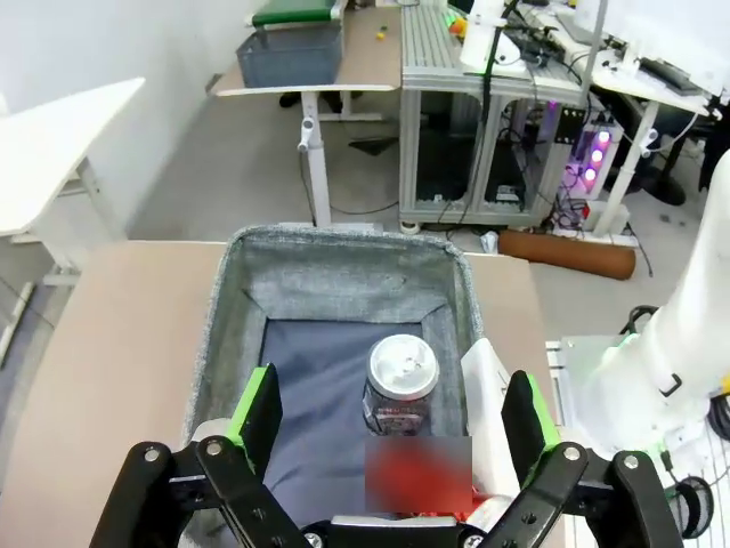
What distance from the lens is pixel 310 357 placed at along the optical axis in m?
0.404

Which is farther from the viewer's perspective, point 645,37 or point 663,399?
point 645,37

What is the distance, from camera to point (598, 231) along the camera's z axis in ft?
5.270

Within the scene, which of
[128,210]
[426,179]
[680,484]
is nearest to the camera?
[680,484]

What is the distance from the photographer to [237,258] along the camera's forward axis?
370 millimetres

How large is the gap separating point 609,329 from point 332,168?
1.482 meters

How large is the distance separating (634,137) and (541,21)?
718 millimetres

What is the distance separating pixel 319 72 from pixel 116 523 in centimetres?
125.4

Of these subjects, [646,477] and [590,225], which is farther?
[590,225]

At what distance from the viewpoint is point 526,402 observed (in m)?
0.118

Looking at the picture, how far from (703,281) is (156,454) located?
42.3 centimetres

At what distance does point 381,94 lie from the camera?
242.3cm

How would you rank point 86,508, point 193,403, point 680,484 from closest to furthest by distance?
1. point 193,403
2. point 86,508
3. point 680,484

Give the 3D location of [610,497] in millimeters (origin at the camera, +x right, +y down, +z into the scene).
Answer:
(62, 55, 81)

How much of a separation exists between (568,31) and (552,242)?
93.2cm

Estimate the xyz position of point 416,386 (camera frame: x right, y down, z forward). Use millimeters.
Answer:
(35, 71, 271)

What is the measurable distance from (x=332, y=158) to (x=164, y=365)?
6.013 ft

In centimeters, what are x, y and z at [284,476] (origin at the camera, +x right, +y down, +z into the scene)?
(-7.0, 17.2, 33.1)

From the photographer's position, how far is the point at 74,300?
45.5 centimetres

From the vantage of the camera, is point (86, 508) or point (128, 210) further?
point (128, 210)

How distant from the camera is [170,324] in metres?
0.433

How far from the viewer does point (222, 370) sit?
342 mm

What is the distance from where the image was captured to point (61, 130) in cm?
77.8
